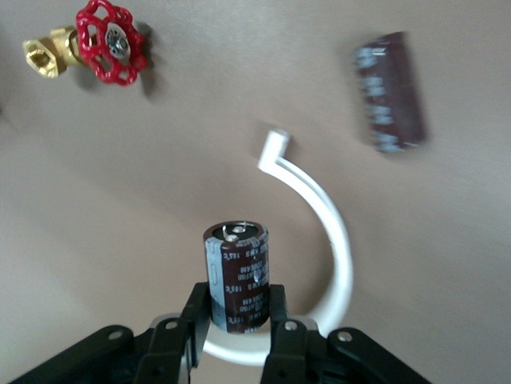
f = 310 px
the electrolytic capacitor at x=237, y=274 real-world length (inches):
2.1
width of the electrolytic capacitor at x=237, y=274 in scene (inches):
1.1
depth to the electrolytic capacitor at x=237, y=274 (inches):
5.4
